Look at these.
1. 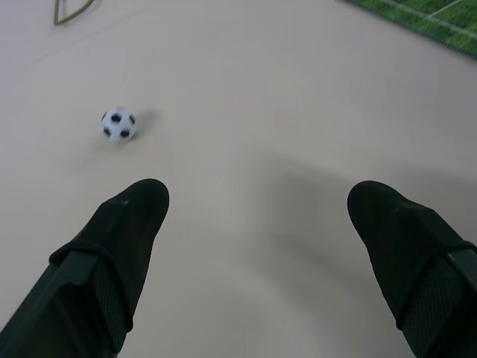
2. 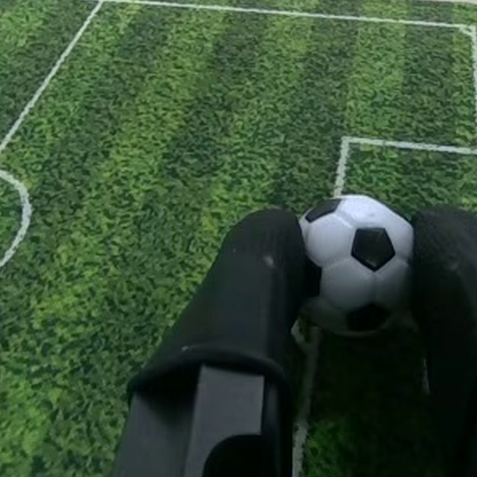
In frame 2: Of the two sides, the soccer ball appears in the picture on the right.
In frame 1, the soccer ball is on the left.
